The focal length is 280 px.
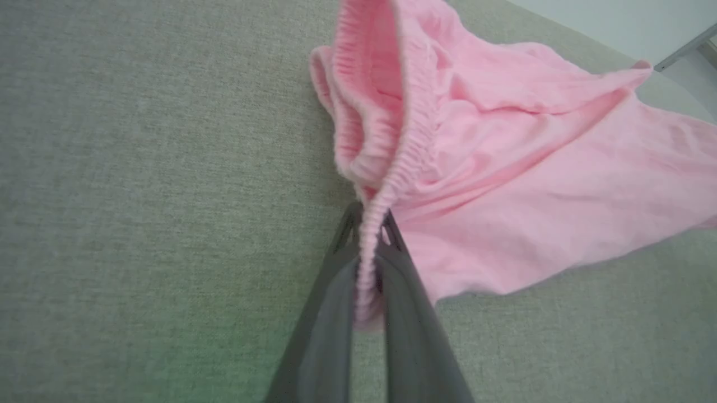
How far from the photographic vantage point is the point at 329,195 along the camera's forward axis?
13.1cm

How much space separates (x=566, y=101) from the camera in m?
0.190

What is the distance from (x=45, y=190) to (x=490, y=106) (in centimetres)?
21.4

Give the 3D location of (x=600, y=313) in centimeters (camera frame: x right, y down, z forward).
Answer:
(14.9, 7.5, 15.8)

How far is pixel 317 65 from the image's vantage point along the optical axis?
0.494 ft

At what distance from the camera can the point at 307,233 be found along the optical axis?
0.122 meters

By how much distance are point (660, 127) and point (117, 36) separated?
0.390 meters

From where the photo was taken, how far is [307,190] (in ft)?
0.422

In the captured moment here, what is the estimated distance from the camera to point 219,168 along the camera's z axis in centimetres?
12.1

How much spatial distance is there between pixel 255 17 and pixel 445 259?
17.1 centimetres

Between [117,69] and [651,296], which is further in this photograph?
[651,296]

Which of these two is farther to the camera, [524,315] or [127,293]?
[524,315]

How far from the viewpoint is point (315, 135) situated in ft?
0.461

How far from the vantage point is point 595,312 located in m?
0.157

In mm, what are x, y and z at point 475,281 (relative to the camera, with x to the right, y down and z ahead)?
(57, 42, 128)

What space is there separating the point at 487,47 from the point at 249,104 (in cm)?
16.1

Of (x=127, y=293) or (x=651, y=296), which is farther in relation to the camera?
(x=651, y=296)

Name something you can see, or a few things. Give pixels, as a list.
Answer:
- waistband [386, 185]
